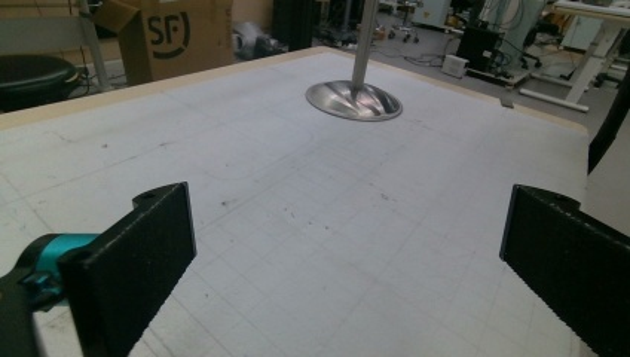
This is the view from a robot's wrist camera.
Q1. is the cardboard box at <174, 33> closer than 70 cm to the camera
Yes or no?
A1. no

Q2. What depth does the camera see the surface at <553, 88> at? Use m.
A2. Looks like 3.199 m.

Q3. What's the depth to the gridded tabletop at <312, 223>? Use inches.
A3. Its depth is about 10.6 in.

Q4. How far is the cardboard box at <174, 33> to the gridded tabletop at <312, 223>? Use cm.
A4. approx 162.3 cm

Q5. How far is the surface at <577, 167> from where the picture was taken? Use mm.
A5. I'd estimate 409 mm.

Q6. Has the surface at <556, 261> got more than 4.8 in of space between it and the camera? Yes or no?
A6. no

